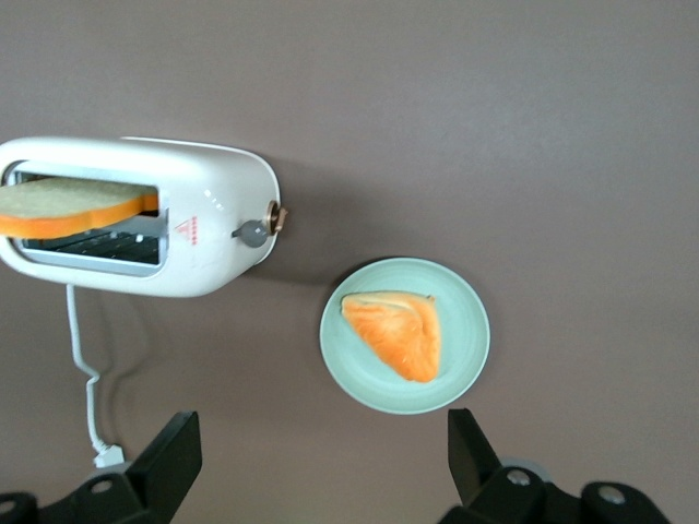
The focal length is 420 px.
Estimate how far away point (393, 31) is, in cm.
43.8
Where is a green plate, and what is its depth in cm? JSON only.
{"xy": [459, 296], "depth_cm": 49.1}
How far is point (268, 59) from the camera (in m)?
0.46
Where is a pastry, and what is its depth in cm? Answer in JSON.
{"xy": [398, 331], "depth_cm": 46.7}
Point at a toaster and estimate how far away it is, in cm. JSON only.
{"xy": [209, 218], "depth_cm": 34.1}
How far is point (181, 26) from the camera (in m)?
0.46
